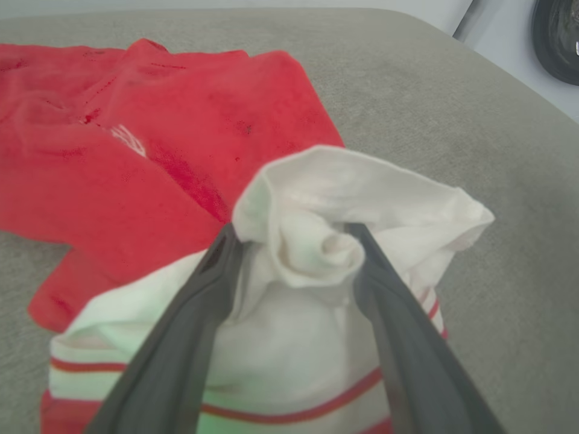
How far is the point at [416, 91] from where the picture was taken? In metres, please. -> The distance from the camera to the point at [416, 91] is 0.276 metres.
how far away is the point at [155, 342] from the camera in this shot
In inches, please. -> The point at [155, 342] has a depth from the camera of 2.5 inches.
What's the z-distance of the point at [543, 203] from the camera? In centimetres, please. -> The range from the camera to the point at [543, 203] is 22.5 centimetres.
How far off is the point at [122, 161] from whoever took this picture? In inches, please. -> The distance between the lens and the point at [122, 161] is 4.5 inches.
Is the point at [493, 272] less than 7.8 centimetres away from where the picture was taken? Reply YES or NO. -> NO
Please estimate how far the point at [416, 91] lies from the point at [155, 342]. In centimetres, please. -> Going straight from the point at [416, 91] to the point at [155, 342] covers 30.1 centimetres.
